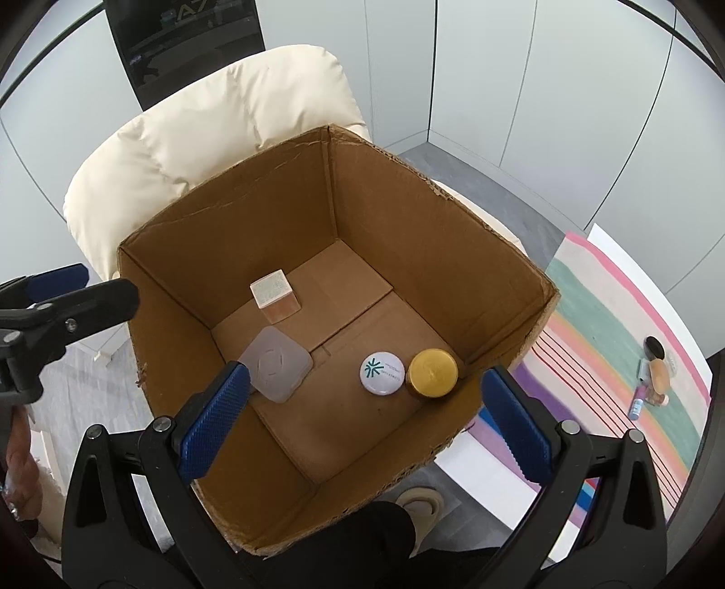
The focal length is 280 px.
How far does the camera sit from pixel (261, 440)?
1) 0.270 metres
2) 0.135 metres
3) 0.068 metres
Answer:
1)
Estimate depth: pixel (531, 365).
1) 0.547 metres
2) 0.305 metres
Answer:
2)
0.2 metres: is pixel (275, 436) farther than that from the camera?
1) No
2) Yes
Answer:
2)
Please estimate how far pixel (316, 366) lies from pixel (266, 122).
1) 0.212 metres
2) 0.380 metres
Answer:
2)
Could you work out the distance between pixel (568, 270) and pixel (275, 436)?
1) 0.863 metres
2) 0.299 metres
3) 0.508 metres
Answer:
3)
In this image, is pixel (266, 122) over 0.8 metres away from the camera?
1) No
2) Yes
Answer:
1)
How far is pixel (261, 440) to pixel (531, 365)?
1) 0.525 metres
2) 0.344 metres
3) 0.226 metres
Answer:
2)
